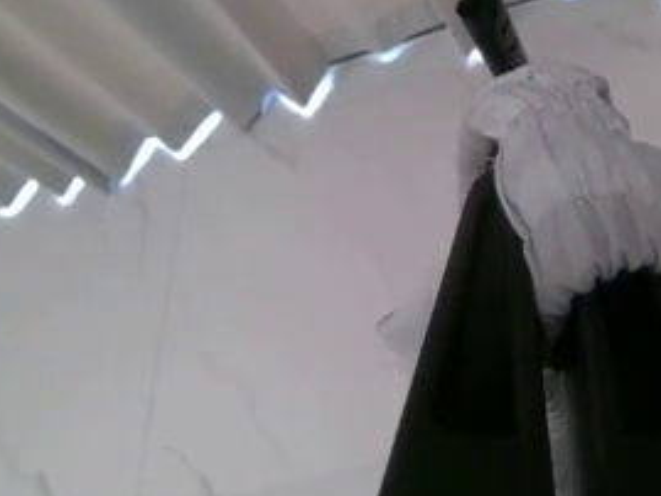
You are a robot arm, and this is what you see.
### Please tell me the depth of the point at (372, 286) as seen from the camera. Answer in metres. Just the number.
1.49

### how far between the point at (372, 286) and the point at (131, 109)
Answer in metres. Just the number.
0.72

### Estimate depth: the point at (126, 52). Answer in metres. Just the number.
1.70

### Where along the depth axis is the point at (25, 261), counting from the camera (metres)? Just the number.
2.00

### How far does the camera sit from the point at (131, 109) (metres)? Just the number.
1.83

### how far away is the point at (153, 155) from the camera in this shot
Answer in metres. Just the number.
1.95

